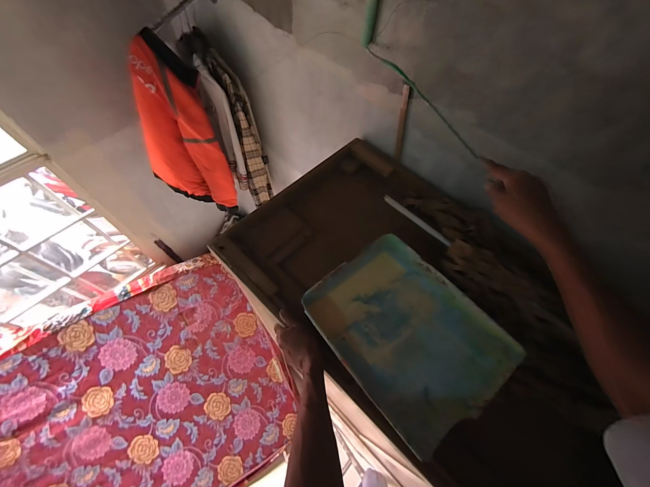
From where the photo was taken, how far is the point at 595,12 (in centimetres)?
37.1

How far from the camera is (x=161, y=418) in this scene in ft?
6.423

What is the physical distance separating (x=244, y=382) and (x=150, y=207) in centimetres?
143.1

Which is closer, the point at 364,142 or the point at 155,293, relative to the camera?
the point at 364,142

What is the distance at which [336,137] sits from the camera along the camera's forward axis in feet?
3.132

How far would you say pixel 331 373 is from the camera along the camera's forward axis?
0.527 m

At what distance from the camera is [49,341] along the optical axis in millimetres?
1724

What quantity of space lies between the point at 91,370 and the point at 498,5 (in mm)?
2607

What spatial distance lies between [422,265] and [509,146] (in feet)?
0.950

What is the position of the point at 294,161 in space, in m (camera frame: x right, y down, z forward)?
(-0.141, -0.383, 1.288)

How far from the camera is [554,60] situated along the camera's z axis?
0.433m

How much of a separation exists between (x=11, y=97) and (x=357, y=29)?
1.395 metres

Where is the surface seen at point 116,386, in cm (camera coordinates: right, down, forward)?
(-141.8, 97.3, 187.4)

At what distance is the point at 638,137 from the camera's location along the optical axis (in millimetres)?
421

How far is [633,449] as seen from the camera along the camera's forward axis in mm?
244

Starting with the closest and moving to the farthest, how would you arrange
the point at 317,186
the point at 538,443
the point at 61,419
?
the point at 538,443 → the point at 317,186 → the point at 61,419

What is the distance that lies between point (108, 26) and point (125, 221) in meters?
1.043

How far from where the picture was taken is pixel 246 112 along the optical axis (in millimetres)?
1120

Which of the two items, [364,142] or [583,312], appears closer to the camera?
[583,312]

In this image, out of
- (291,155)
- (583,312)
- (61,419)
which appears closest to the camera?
(583,312)

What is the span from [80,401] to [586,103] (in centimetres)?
275.4

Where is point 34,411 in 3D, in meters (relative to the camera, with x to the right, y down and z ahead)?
(-1.855, 1.074, 1.764)

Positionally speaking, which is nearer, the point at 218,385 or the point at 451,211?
the point at 451,211
